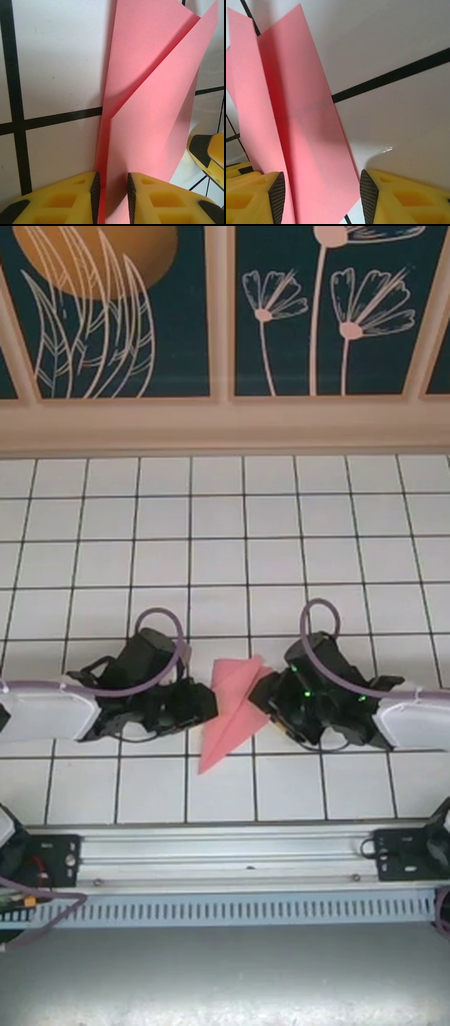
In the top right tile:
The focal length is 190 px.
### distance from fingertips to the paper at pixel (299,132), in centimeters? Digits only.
3.4

